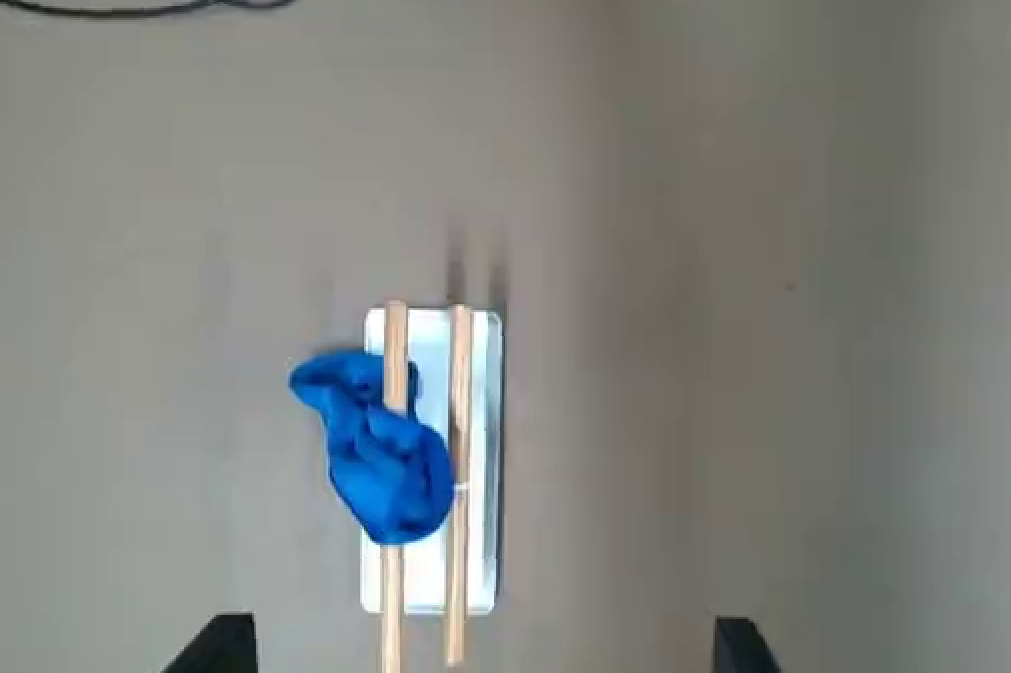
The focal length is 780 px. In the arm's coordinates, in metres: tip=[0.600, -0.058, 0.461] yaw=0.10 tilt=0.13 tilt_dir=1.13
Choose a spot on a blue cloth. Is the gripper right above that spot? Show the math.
Blue cloth: at (388, 462)
Spot straight below the gripper: (492, 432)
Offset right in the image ≈ -0.062 m
Offset up in the image ≈ -0.004 m
Image right, in the arm's axes = (cos(yaw), sin(yaw)) = (cos(0.10), sin(0.10)) = (0.995, 0.100)
Image up, in the arm's axes = (-sin(yaw), cos(yaw)) = (-0.100, 0.995)
Move = offset right × image right + offset up × image up = -0.062 × (0.995, 0.100) + (-0.004) × (-0.100, 0.995) = (-0.061, -0.010) m
Goal = tip + move = (0.600, -0.058) + (-0.061, -0.010) = (0.539, -0.068) m
Length of the move = √((-0.061)² + (-0.010)²) = 0.062 m
Lined up (within 0.02 m)? 0.062 ≥ 0.02, so no
